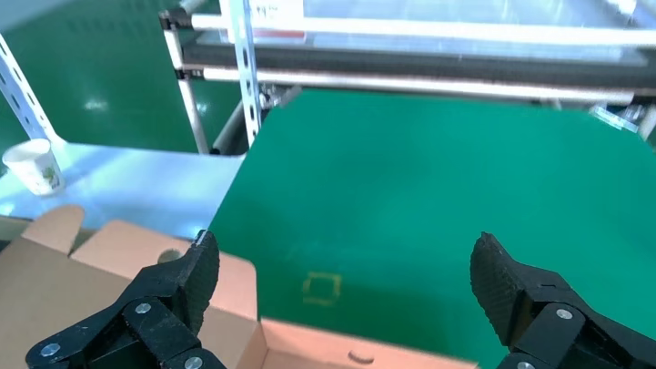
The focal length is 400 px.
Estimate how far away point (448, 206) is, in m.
0.487
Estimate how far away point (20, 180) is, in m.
0.689
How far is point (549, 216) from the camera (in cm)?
47.4
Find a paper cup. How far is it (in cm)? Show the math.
Location: (28, 158)
Opposite edges: (23, 143), (42, 195)
Span in pixels = sqrt((42 - 23)**2 + (195 - 143)**2) = 55 px
Physical span ~ 9.0 cm
Distance = focal length * physical span / span in pixels = 400 * 9.0 / 55 = 65.5 cm
